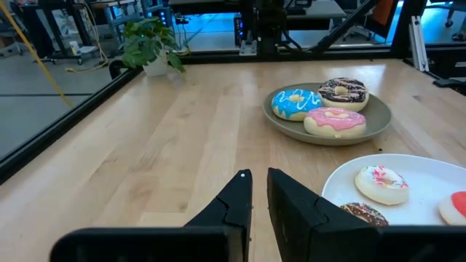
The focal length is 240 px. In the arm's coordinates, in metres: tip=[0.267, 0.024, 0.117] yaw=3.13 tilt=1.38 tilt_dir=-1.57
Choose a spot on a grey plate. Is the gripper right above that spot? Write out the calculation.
Grey plate: at (376, 111)
Where the gripper would land: below the picture
Gap right in the picture ≈ 0.213 m
Gap up in the picture ≈ 0.258 m
Picture right, in the arm's axes = (cos(yaw), sin(yaw)) = (cos(3.13), sin(3.13)) = (-1.000, 0.012)
Picture up, in the arm's axes = (-sin(yaw), cos(yaw)) = (-0.012, -1.000)
Move = gap right × picture right + gap up × picture up = 0.213 × (-1.000, 0.012) + 0.258 × (-0.012, -1.000) = (-0.216, -0.255) m
New position = tip + move = (0.267, 0.024) + (-0.216, -0.255) = (0.051, -0.231) m
Length of the move = √((-0.216)² + (-0.255)²) = 0.334 m
Lined up (within 0.02 m)? 0.334 ≥ 0.02, so no
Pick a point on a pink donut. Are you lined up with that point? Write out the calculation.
Pink donut: at (332, 122)
Where the gripper would land: below the picture
Gap right in the picture ≈ 0.117 m
Gap up in the picture ≈ 0.194 m
Picture right, in the arm's axes = (cos(yaw), sin(yaw)) = (cos(3.13), sin(3.13)) = (-1.000, 0.012)
Picture up, in the arm's axes = (-sin(yaw), cos(yaw)) = (-0.012, -1.000)
Move = gap right × picture right + gap up × picture up = 0.117 × (-1.000, 0.012) + 0.194 × (-0.012, -1.000) = (-0.119, -0.193) m
New position = tip + move = (0.267, 0.024) + (-0.119, -0.193) = (0.148, -0.169) m
Length of the move = √((-0.119)² + (-0.193)²) = 0.227 m
Lined up (within 0.02 m)? 0.227 ≥ 0.02, so no
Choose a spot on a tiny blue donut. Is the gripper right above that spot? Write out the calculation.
Tiny blue donut: at (295, 101)
Where the gripper would land: below the picture
Gap right in the picture ≈ 0.087 m
Gap up in the picture ≈ 0.283 m
Picture right, in the arm's axes = (cos(yaw), sin(yaw)) = (cos(3.13), sin(3.13)) = (-1.000, 0.012)
Picture up, in the arm's axes = (-sin(yaw), cos(yaw)) = (-0.012, -1.000)
Move = gap right × picture right + gap up × picture up = 0.087 × (-1.000, 0.012) + 0.283 × (-0.012, -1.000) = (-0.090, -0.282) m
New position = tip + move = (0.267, 0.024) + (-0.090, -0.282) = (0.177, -0.258) m
Length of the move = √((-0.090)² + (-0.282)²) = 0.296 m
Lined up (within 0.02 m)? 0.296 ≥ 0.02, so no
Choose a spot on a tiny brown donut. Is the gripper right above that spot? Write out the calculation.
Tiny brown donut: at (344, 92)
Where the gripper would land: below the picture
Gap right in the picture ≈ 0.171 m
Gap up in the picture ≈ 0.294 m
Picture right, in the arm's axes = (cos(yaw), sin(yaw)) = (cos(3.13), sin(3.13)) = (-1.000, 0.012)
Picture up, in the arm's axes = (-sin(yaw), cos(yaw)) = (-0.012, -1.000)
Move = gap right × picture right + gap up × picture up = 0.171 × (-1.000, 0.012) + 0.294 × (-0.012, -1.000) = (-0.175, -0.292) m
New position = tip + move = (0.267, 0.024) + (-0.175, -0.292) = (0.092, -0.268) m
Length of the move = √((-0.175)² + (-0.292)²) = 0.340 m
Lined up (within 0.02 m)? 0.340 ≥ 0.02, so no
